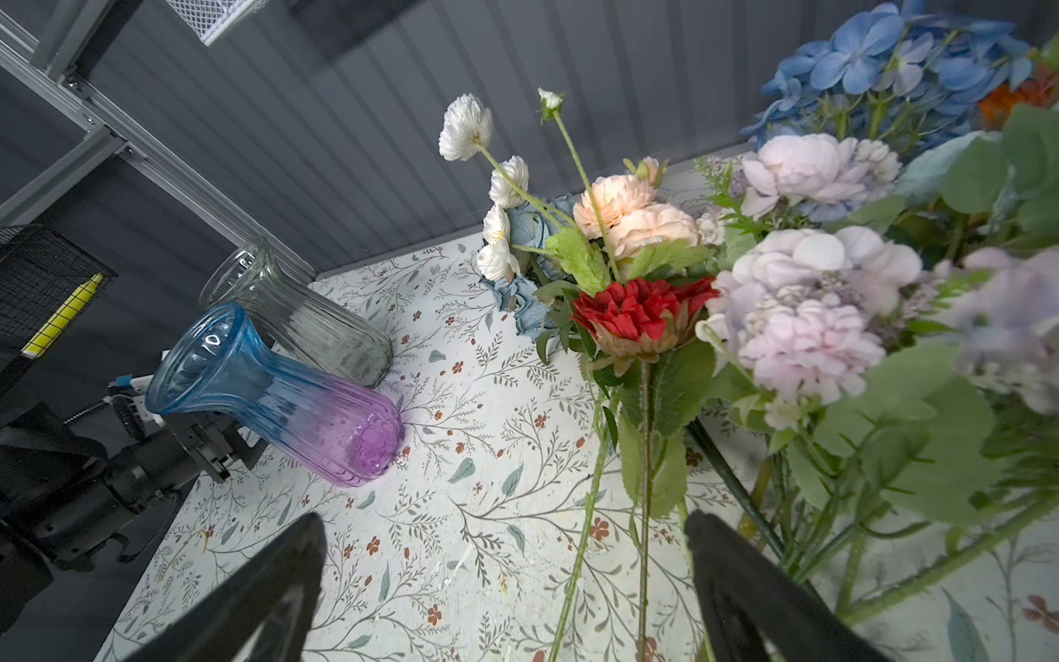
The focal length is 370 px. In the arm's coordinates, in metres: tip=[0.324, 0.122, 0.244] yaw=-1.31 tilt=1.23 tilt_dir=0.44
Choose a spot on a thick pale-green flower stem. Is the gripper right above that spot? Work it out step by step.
Thick pale-green flower stem: pixel (601, 456)
Spot straight below the gripper: (663, 616)
Error right in the image: about -0.013 m
Error up in the image: about 0.088 m
Image right, in the arm's axes = (cos(yaw), sin(yaw)) = (cos(-1.31), sin(-1.31)) = (0.258, -0.966)
Image up, in the arm's axes = (-sin(yaw), cos(yaw)) = (0.966, 0.258)
Move = error right * image right + error up * image up = -0.013 * (0.258, -0.966) + 0.088 * (0.966, 0.258) = (0.082, 0.035) m
Target = tip + move = (0.324, 0.122) + (0.082, 0.035) = (0.406, 0.157) m
Length of the move = sqrt(0.082^2 + 0.035^2) = 0.089 m
Lined up (within 0.02 m)? 0.089 >= 0.02, so no
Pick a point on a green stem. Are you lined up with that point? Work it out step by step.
Green stem: pixel (593, 196)
Spot straight below the gripper: (663, 616)
Error right in the image: about 0.035 m (measured parallel to the ground, though from here the point appears left of the landing spot)
Error up in the image: about 0.265 m
Image right, in the arm's axes = (cos(yaw), sin(yaw)) = (cos(-1.31), sin(-1.31)) = (0.258, -0.966)
Image up, in the arm's axes = (-sin(yaw), cos(yaw)) = (0.966, 0.258)
Move = error right * image right + error up * image up = 0.035 * (0.258, -0.966) + 0.265 * (0.966, 0.258) = (0.265, 0.035) m
Target = tip + move = (0.324, 0.122) + (0.265, 0.035) = (0.589, 0.157) m
Length of the move = sqrt(0.265^2 + 0.035^2) = 0.267 m
Lined up (within 0.02 m)? 0.267 >= 0.02, so no
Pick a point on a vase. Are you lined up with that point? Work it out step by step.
Vase: pixel (321, 417)
Spot straight below the gripper: (663, 616)
Error right in the image: about -0.294 m
Error up in the image: about 0.168 m
Image right, in the arm's axes = (cos(yaw), sin(yaw)) = (cos(-1.31), sin(-1.31)) = (0.258, -0.966)
Image up, in the arm's axes = (-sin(yaw), cos(yaw)) = (0.966, 0.258)
Move = error right * image right + error up * image up = -0.294 * (0.258, -0.966) + 0.168 * (0.966, 0.258) = (0.086, 0.327) m
Target = tip + move = (0.324, 0.122) + (0.086, 0.327) = (0.410, 0.449) m
Length of the move = sqrt(0.086^2 + 0.327^2) = 0.338 m
Lined up (within 0.02 m)? 0.338 >= 0.02, so no
